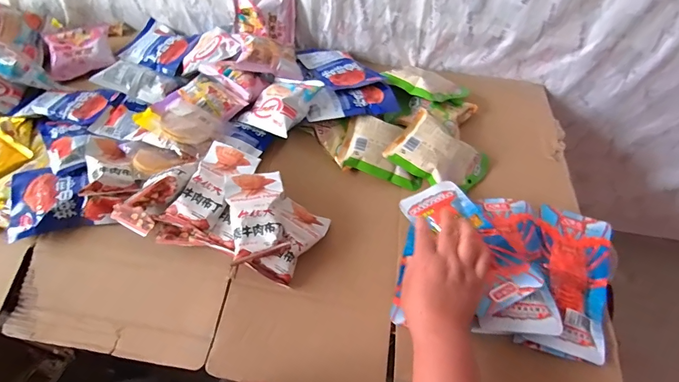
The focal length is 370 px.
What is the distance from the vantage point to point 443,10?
68.0 centimetres

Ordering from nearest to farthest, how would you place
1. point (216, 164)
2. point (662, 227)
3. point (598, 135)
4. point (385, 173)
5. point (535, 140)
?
point (216, 164)
point (385, 173)
point (535, 140)
point (598, 135)
point (662, 227)

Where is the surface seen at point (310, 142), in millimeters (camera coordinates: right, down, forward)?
(-49, -82, 624)

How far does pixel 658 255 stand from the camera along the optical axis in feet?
3.431

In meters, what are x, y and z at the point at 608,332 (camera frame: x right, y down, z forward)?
(0.349, 0.183, 0.476)

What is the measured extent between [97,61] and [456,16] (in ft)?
2.297

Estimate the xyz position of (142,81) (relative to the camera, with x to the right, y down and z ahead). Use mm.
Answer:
(-339, -188, 633)

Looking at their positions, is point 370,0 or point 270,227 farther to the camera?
point 370,0

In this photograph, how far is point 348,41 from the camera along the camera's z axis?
2.501 ft

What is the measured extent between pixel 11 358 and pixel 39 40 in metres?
0.630

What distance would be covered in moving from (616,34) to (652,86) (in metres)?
0.163

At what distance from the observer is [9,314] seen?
49.1cm

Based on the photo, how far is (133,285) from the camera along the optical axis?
1.655 ft

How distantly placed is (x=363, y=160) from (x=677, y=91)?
66.6 cm

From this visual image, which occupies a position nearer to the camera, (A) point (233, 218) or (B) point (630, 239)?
(A) point (233, 218)

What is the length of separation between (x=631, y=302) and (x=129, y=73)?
1358mm

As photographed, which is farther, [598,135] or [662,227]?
[662,227]

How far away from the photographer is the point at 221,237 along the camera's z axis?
1.607 feet

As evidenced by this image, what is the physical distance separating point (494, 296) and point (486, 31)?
50.0cm

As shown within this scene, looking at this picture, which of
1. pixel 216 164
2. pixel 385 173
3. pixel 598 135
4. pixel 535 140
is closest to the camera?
pixel 216 164

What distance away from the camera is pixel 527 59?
725 millimetres

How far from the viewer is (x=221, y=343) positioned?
46.1cm

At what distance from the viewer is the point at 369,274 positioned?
516 millimetres
